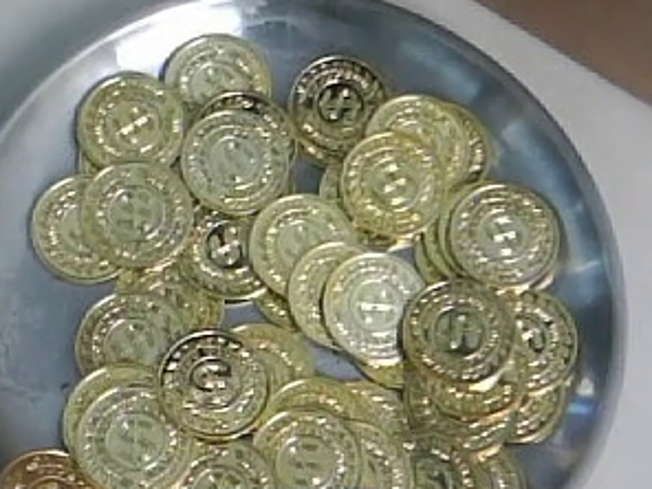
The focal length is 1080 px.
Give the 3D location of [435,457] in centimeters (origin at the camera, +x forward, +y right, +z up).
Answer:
(31.5, 3.2, -6.2)

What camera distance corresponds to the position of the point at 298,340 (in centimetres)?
32.7

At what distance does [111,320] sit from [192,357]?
0.027 meters

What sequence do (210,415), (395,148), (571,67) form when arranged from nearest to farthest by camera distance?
(210,415)
(395,148)
(571,67)

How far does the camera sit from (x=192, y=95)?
34.7 centimetres

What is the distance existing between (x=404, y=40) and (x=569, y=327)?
107mm

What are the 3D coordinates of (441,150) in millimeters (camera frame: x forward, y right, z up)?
(348, 37, 30)

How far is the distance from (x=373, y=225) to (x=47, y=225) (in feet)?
0.328

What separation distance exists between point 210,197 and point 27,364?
0.244 ft

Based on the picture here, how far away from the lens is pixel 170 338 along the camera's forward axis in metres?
0.322

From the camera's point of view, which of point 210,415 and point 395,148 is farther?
point 395,148

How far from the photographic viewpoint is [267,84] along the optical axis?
0.352 metres

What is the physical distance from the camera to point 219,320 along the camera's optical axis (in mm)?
326

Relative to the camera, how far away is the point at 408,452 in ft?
1.033

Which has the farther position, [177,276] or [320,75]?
[320,75]

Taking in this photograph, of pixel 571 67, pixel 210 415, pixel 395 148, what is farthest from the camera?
pixel 571 67

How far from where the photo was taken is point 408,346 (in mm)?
326

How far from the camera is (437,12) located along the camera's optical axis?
1.224ft

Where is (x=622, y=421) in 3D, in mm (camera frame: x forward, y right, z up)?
(334, 91, -54)

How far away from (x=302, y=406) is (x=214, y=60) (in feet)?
0.380

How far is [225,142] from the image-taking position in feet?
1.119

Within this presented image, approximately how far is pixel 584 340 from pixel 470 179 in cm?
6.2

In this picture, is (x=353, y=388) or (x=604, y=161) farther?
(x=604, y=161)
